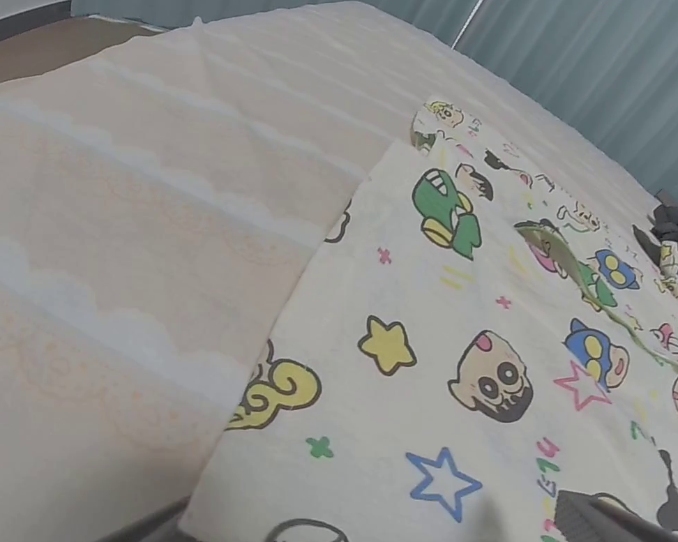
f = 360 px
**Depth reading at the spot at pixel [198, 325]? (Unit: cm)**
11.1 centimetres

**What's the distance to the spot at pixel [395, 10] from the camera position? (Unit: cm)**
121.8 centimetres

**Let me know the depth of the spot at pixel [114, 291]. (Unit: cm)**
10.9 centimetres

